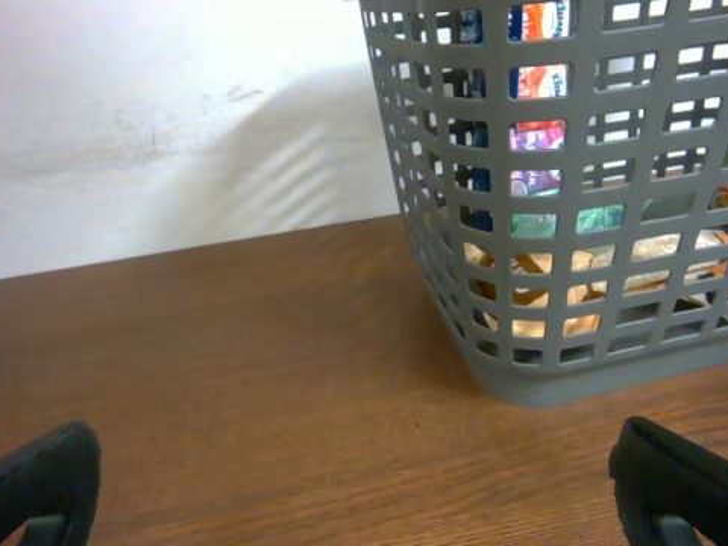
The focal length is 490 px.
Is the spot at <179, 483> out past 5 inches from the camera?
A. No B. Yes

B.

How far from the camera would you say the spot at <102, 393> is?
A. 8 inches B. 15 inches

B.

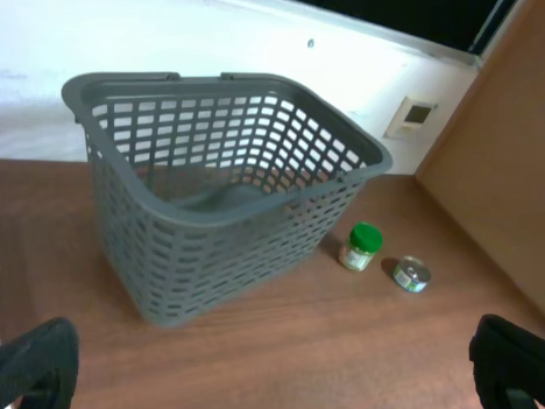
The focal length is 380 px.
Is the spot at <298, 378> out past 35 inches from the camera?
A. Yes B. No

B.

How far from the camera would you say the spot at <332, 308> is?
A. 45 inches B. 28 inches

B.

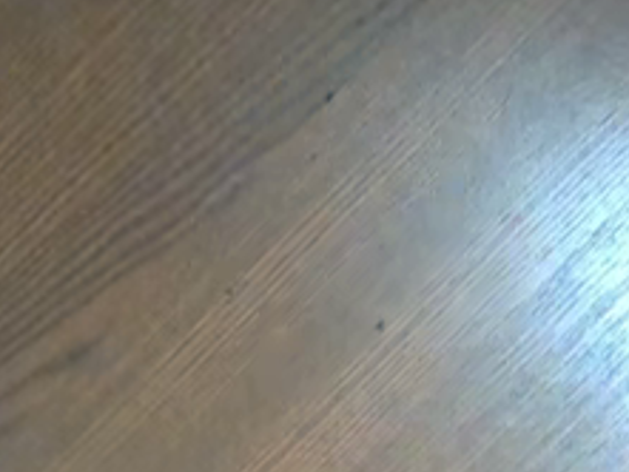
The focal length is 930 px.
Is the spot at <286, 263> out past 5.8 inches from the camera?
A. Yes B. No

A.

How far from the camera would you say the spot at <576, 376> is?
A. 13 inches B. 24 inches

A.

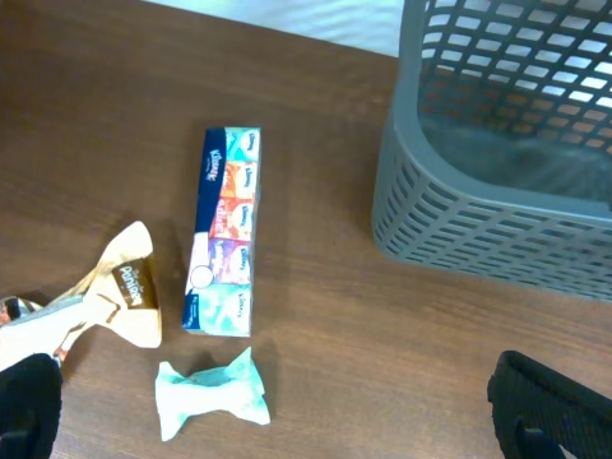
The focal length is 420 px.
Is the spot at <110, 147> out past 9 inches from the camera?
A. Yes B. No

A.

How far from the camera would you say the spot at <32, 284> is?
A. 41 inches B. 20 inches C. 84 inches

B.

